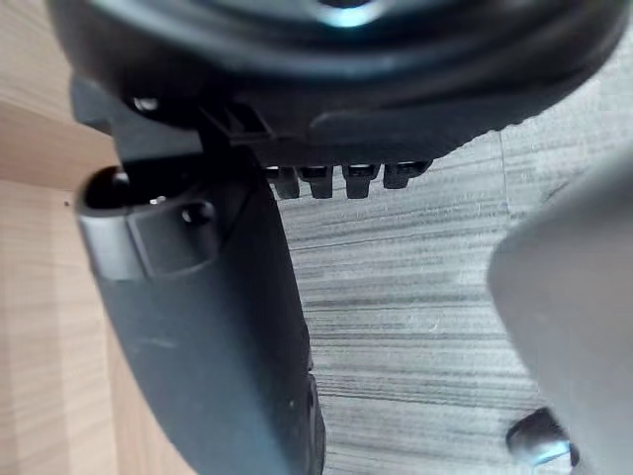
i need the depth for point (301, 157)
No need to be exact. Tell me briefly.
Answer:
Looks like 0.07 meters.
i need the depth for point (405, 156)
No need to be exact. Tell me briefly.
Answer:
Looks like 0.07 meters.
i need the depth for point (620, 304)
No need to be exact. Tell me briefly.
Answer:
Looks like 0.11 meters.
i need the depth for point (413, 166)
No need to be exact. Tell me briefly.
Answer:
Looks like 0.10 meters.
